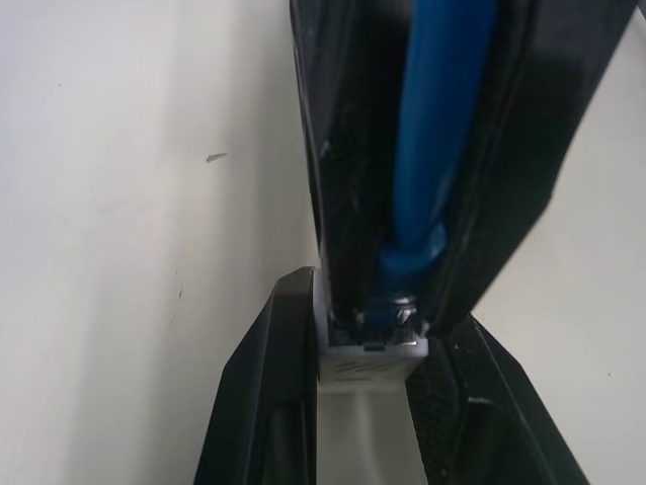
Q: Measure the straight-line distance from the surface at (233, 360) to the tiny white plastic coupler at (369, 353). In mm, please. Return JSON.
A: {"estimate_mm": 22}
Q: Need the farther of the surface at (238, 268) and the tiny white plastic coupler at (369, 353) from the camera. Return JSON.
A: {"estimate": "surface at (238, 268)"}
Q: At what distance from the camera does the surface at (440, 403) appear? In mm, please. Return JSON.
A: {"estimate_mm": 65}
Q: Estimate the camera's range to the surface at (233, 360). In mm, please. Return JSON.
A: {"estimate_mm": 64}
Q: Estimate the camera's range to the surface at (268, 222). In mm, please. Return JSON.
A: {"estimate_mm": 117}
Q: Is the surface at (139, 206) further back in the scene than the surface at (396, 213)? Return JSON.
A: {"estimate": true}
